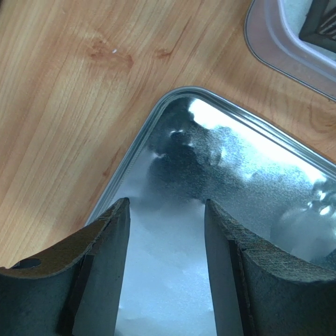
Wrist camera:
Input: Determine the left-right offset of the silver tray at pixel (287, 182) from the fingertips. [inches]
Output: Maybe 2.7in to the right.
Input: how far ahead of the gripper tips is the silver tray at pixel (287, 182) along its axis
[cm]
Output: Approx. 2.7cm.
